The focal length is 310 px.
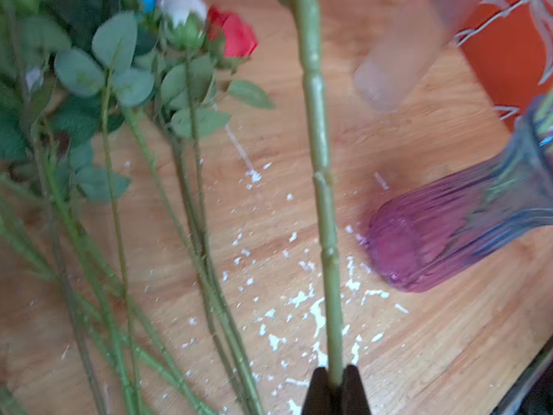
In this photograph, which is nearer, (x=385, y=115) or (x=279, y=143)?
(x=279, y=143)

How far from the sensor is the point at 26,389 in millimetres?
249

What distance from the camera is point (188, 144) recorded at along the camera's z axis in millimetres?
348

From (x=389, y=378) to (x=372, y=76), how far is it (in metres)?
0.370

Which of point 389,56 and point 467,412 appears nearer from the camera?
point 467,412

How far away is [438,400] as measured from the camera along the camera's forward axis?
31.5cm

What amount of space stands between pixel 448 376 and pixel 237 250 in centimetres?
27.4

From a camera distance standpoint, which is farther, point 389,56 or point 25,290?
point 389,56

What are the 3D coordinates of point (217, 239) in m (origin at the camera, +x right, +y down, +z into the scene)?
(-0.054, 0.029, 0.320)

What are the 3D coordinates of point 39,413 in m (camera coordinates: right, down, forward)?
(-0.157, 0.131, 0.245)

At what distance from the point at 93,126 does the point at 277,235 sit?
0.614ft

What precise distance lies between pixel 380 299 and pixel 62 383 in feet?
0.932

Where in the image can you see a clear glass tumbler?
[405,45]

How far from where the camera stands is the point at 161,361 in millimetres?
272

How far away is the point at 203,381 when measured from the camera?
0.895 feet

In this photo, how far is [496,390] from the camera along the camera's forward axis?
336 mm

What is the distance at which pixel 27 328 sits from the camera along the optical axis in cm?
26.1

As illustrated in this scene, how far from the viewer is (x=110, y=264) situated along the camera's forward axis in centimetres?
28.9
